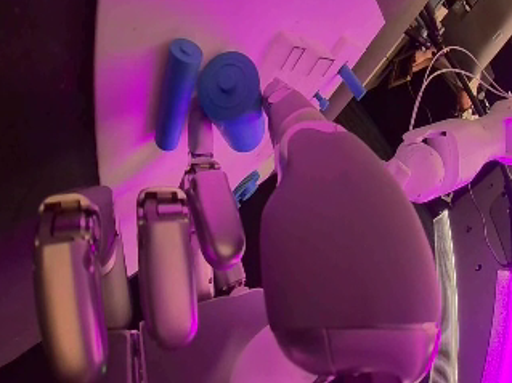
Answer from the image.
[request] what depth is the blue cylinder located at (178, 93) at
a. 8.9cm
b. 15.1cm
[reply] a
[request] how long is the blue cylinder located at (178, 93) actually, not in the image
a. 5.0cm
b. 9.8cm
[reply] a
